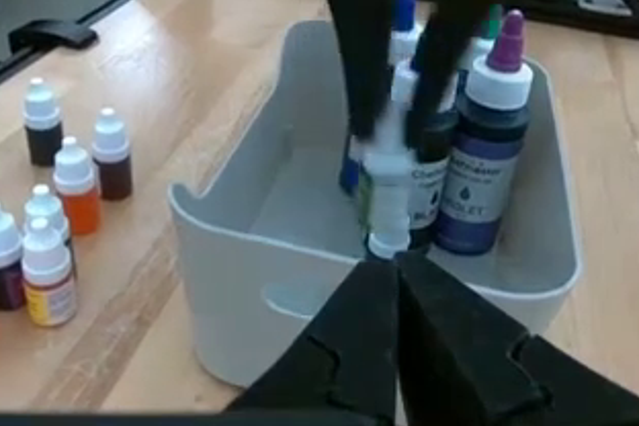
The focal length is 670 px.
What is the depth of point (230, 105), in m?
0.44
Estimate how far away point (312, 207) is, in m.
0.35
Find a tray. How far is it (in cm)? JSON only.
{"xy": [287, 220], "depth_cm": 34.1}
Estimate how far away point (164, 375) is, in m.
0.26
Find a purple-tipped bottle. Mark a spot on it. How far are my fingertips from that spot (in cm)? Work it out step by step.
Where the fingertips would meet: pixel (394, 276), depth ≈ 10.9 cm
Purple-tipped bottle: pixel (496, 99), depth ≈ 28.4 cm
Ahead = object depth − fingertip depth = 28.4 − 10.9 = 17.5 cm
Right of the fingertips ≈ 6.1 cm
Down from the fingertips ≈ -4.5 cm
Distance = √(ahead² + right² + down²) = √(17.5² + 6.1² + (-4.5)²) = 19.1 cm
